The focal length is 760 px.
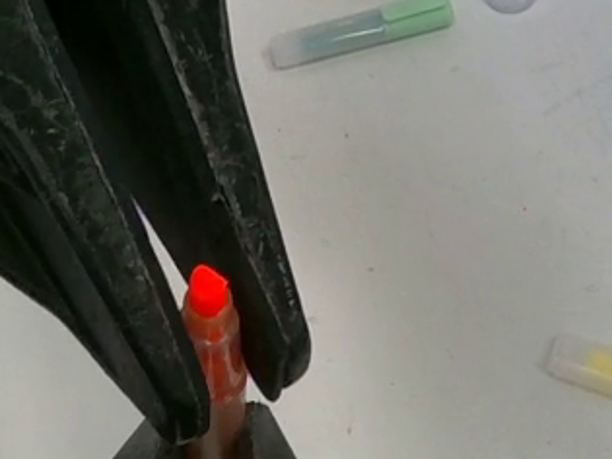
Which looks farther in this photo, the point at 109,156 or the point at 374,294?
the point at 374,294

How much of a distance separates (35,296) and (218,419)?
3.4 cm

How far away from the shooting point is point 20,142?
0.280 feet

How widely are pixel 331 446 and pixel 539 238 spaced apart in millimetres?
166

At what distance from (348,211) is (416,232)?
1.66 inches

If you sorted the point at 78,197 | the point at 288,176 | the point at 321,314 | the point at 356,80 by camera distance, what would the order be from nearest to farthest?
the point at 78,197
the point at 321,314
the point at 288,176
the point at 356,80

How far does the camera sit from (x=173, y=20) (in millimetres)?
93

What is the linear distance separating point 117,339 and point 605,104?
1.454 ft

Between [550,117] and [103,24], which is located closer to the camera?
[103,24]

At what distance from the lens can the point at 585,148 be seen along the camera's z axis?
465 mm

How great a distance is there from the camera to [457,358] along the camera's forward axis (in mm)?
406

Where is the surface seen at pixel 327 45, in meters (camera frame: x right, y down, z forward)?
(0.013, -0.117, 0.514)

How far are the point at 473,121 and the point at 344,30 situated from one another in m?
0.10

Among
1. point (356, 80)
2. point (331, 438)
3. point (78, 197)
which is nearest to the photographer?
point (78, 197)

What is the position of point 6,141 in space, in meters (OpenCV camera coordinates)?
(-0.034, -0.010, 0.086)

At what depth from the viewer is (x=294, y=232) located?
0.46 metres

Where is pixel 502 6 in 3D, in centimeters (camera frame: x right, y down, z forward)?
(12.4, -14.0, 52.0)

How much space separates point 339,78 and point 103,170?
0.43 metres

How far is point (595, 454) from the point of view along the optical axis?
0.38 metres

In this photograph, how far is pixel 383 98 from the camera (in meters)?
0.50

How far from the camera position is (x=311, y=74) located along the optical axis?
20.27 inches

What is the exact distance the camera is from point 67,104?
8.8 centimetres

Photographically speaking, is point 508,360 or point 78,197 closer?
point 78,197
